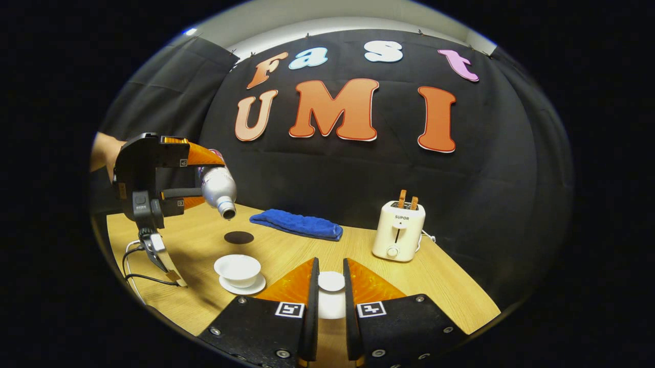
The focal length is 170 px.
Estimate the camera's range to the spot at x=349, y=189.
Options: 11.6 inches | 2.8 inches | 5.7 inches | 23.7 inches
23.7 inches
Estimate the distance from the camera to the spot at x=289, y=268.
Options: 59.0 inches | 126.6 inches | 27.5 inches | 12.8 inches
12.8 inches
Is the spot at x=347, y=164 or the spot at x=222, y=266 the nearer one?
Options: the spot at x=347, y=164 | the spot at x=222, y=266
the spot at x=222, y=266
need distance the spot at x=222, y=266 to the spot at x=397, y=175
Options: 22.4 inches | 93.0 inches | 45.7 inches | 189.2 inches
22.4 inches
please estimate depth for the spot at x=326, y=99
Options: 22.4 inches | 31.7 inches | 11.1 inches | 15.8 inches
22.4 inches
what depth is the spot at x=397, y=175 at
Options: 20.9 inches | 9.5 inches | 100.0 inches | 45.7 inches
20.9 inches
